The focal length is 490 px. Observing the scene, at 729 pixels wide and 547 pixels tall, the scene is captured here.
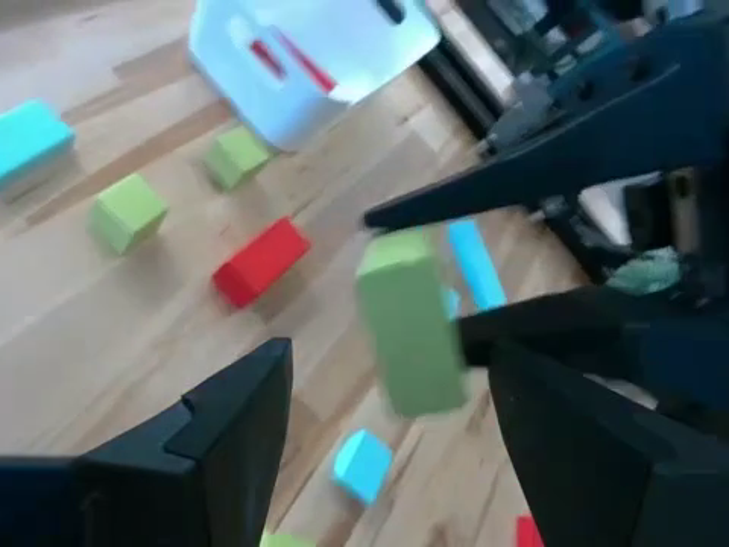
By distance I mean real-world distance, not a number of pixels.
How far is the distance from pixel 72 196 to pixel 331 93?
0.18m

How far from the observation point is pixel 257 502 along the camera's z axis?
3.13 inches

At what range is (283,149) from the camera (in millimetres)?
391

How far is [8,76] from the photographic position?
28.8cm

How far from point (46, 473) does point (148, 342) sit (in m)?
0.26

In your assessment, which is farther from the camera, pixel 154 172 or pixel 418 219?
pixel 154 172

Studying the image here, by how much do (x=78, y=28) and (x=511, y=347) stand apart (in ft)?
1.21

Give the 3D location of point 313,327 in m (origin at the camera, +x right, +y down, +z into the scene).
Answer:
(-0.036, 0.038, 0.347)

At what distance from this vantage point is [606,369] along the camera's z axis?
0.12m

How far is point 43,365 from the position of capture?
9.58 inches

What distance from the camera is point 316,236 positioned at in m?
0.38

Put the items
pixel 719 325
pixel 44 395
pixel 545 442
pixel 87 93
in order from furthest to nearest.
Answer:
pixel 87 93
pixel 44 395
pixel 719 325
pixel 545 442

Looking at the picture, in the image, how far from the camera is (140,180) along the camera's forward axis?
28.2cm

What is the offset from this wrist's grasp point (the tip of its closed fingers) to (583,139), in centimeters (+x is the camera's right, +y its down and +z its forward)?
(4.7, -5.4, 1.5)

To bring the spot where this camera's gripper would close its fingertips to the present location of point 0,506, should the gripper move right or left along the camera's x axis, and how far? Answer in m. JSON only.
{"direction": "left", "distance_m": 0.034}

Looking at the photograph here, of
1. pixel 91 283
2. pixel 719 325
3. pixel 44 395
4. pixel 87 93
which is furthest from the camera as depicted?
pixel 87 93

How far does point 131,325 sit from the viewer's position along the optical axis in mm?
275

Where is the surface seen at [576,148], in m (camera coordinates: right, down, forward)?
(0.054, -0.032, 0.126)

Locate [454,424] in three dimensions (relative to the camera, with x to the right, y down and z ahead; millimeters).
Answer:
(71, 119, 388)

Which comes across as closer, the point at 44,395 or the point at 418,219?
the point at 418,219

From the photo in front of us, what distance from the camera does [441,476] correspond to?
361 millimetres

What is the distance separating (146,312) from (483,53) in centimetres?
56.7

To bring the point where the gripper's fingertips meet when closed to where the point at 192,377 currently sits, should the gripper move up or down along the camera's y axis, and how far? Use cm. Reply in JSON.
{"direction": "down", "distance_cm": 4.1}

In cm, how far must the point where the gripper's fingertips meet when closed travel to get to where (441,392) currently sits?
1.1

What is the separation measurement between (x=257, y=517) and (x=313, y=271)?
0.953 ft

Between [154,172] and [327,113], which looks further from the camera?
[327,113]
